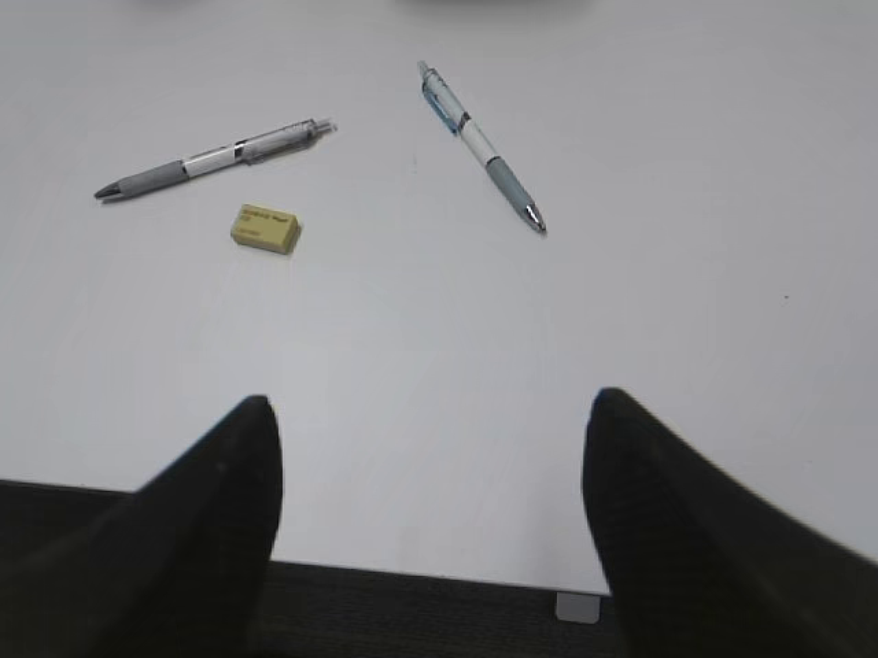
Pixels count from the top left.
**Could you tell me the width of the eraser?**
around 0.9 inches

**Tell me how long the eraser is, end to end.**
around 1.5 inches

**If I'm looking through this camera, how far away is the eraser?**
around 15.0 inches

